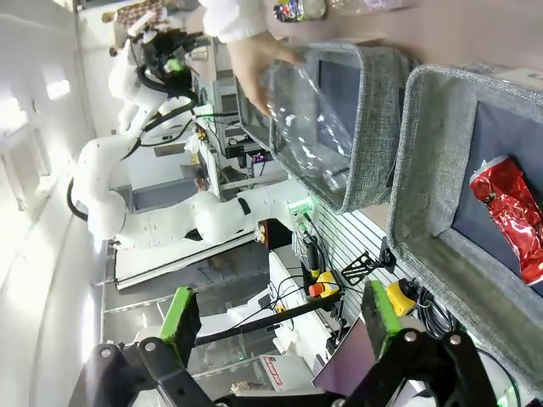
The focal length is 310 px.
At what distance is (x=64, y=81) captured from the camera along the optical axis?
129.22 inches

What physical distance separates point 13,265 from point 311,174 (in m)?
2.271

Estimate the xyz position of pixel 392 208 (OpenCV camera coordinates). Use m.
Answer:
(0.136, -0.001, 0.331)

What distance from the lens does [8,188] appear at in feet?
5.796

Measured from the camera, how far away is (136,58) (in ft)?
2.129

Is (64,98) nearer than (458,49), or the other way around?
(458,49)

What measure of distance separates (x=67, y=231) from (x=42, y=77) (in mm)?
1822

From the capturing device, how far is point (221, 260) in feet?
13.565

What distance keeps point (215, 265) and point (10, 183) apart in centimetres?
278.2

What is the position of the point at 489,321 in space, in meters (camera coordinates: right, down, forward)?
(0.222, 0.115, 0.242)

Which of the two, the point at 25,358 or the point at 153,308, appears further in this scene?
the point at 153,308

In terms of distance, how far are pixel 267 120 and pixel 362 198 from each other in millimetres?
510

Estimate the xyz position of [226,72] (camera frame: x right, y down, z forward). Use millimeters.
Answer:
(-335, -1014, 2120)

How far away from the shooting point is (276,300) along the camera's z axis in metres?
1.225

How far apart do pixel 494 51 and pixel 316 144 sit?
0.401m

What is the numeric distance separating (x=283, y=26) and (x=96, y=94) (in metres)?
4.981

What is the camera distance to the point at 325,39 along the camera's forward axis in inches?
19.92

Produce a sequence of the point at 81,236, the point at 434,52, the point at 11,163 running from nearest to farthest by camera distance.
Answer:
the point at 434,52, the point at 11,163, the point at 81,236

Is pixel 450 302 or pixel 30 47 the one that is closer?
pixel 450 302

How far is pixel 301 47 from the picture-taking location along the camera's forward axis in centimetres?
43.6

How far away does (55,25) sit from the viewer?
2928 mm

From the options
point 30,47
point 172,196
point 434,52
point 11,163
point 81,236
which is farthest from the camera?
point 172,196

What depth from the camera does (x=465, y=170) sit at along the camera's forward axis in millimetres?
300
